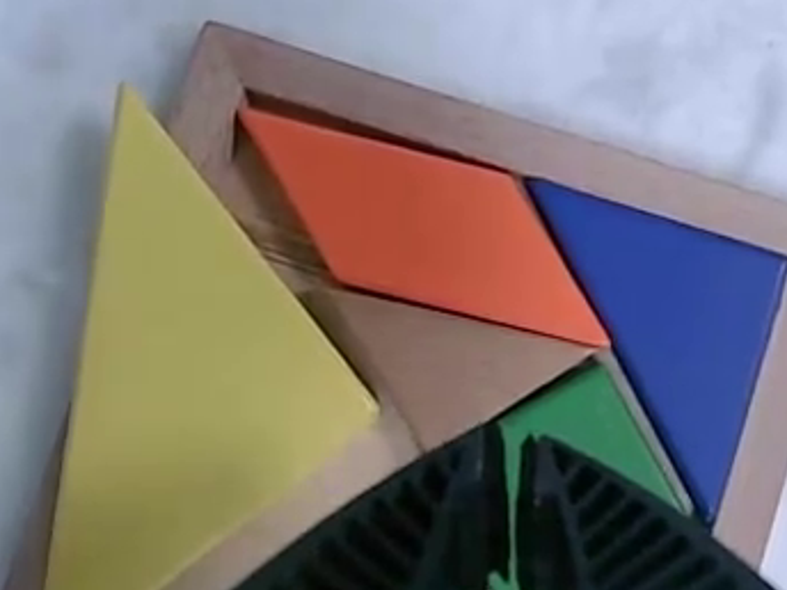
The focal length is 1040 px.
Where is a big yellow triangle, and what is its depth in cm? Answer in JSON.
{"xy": [191, 380], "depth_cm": 17.5}
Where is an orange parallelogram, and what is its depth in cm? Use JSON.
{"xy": [426, 232], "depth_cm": 18.3}
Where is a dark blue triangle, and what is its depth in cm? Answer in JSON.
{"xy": [694, 325], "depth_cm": 18.5}
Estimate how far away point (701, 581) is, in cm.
10.2
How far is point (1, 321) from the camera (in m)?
0.187
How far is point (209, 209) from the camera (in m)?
0.176
